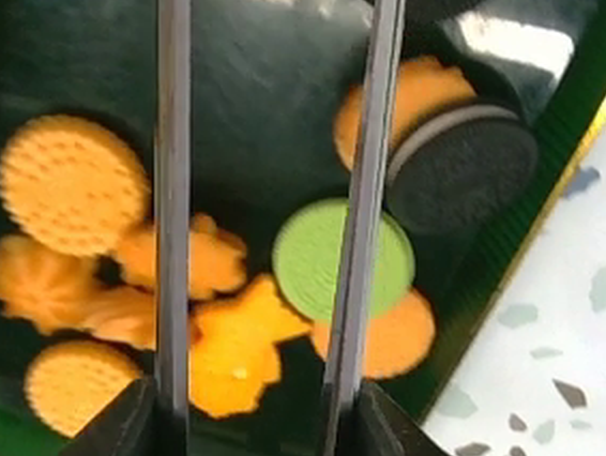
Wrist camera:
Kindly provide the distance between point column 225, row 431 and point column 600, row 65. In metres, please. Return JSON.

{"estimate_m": 0.199}

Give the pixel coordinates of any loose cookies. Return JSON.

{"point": [71, 185]}

